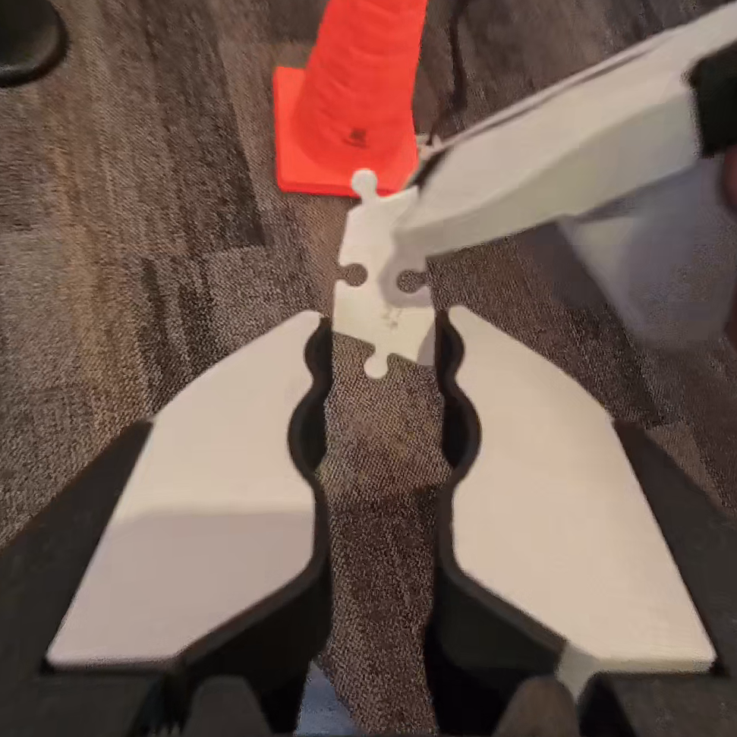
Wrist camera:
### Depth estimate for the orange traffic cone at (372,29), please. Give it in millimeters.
973

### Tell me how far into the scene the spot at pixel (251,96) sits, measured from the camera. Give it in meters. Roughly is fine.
1.27

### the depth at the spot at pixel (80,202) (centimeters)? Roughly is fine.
110

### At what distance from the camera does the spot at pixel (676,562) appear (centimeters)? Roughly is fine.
7

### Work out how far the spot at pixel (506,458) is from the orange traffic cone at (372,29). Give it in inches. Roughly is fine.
41

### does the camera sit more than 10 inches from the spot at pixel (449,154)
no

